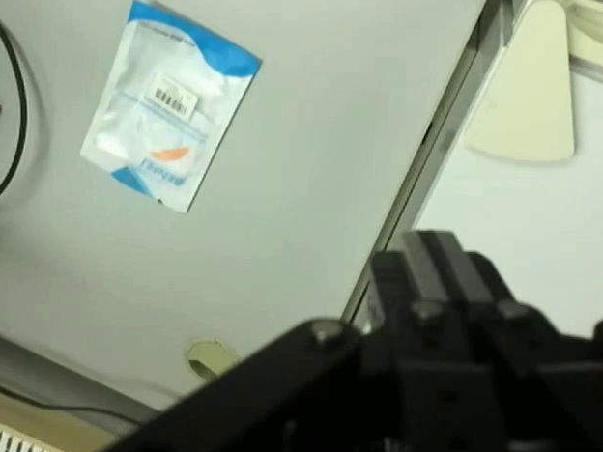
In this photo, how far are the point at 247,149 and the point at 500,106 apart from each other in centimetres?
32.3

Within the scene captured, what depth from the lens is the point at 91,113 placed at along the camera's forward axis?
0.800 m

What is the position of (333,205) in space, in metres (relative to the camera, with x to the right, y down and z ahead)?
(0.035, -0.023, 0.769)

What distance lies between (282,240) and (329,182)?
0.093 m

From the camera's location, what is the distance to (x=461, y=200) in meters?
0.561

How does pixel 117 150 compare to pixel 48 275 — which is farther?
pixel 48 275

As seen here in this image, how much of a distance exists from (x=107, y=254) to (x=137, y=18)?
0.299 meters

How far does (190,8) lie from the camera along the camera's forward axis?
71.6 centimetres

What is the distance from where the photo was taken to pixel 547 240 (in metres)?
0.552

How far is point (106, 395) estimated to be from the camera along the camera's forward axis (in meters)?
0.974

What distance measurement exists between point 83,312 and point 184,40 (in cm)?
40.2

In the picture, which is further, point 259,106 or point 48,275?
point 48,275

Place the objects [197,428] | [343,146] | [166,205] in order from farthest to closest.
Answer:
[166,205] > [343,146] > [197,428]

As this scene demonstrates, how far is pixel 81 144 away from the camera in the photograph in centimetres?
82.1

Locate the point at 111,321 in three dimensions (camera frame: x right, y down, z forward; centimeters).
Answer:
(-24.7, 12.4, 92.7)

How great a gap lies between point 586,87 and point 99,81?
20.19 inches

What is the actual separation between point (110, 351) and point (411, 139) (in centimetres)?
50.3

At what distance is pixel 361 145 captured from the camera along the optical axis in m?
0.732

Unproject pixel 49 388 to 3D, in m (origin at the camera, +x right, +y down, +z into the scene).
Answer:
(-0.330, 0.213, 0.936)

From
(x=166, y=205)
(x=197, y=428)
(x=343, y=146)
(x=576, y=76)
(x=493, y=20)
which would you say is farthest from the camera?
(x=166, y=205)

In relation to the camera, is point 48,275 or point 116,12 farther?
point 48,275

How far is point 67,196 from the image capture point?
0.860m

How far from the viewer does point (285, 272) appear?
0.822 m
